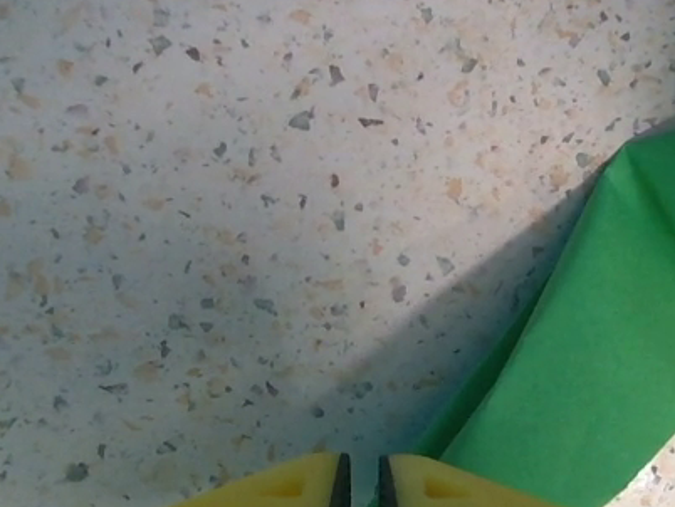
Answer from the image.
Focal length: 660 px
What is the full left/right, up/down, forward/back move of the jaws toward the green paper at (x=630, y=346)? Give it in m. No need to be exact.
0.05 m to the right, then 0.00 m up, then 0.03 m forward.
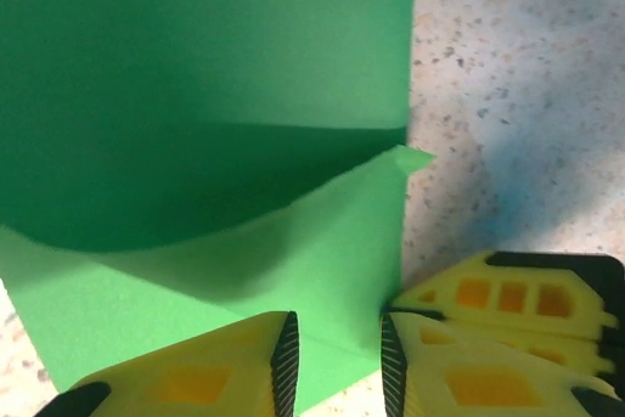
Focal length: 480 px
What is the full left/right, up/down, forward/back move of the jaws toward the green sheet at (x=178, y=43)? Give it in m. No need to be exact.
0.03 m to the left, then 0.05 m up, then 0.03 m forward.
